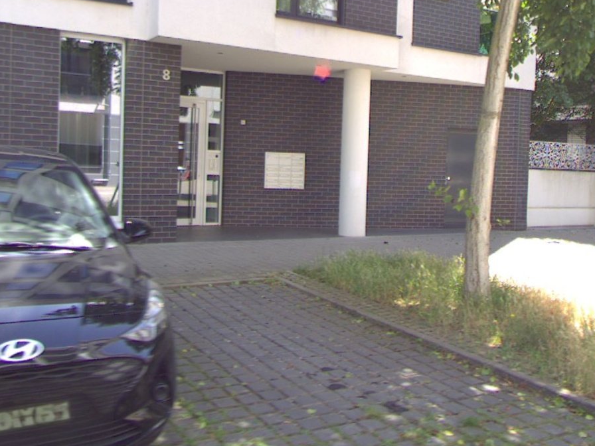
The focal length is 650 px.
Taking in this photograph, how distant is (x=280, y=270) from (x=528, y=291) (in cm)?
291

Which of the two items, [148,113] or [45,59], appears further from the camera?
[148,113]

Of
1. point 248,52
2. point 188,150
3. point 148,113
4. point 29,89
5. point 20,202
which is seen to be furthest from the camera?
point 188,150

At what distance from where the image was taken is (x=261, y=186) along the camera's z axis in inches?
521

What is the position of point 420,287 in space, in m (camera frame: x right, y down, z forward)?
(1.27, 0.64, 6.84)

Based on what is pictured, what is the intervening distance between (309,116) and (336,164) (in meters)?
1.49

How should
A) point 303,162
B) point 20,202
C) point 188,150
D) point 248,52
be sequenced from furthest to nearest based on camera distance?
point 188,150 → point 303,162 → point 248,52 → point 20,202

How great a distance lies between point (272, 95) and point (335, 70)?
135cm

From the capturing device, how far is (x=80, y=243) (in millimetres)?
3551

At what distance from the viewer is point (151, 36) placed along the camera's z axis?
975cm

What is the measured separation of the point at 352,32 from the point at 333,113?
240 centimetres

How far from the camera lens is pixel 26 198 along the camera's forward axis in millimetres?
4526

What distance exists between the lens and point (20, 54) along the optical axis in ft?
29.5

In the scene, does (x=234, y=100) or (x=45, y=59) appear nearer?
(x=45, y=59)

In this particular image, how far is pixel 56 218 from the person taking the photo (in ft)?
15.9

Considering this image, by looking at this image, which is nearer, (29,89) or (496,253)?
(29,89)

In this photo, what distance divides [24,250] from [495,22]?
5.02 meters

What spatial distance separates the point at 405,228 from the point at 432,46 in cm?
354

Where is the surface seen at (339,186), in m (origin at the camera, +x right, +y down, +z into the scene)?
(0.78, -0.67, 12.35)

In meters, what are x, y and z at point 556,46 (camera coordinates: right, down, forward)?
(2.80, -1.83, 6.98)

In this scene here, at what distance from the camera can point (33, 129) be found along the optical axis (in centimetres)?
921

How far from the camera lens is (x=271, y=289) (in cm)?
728

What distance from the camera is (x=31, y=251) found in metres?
3.22
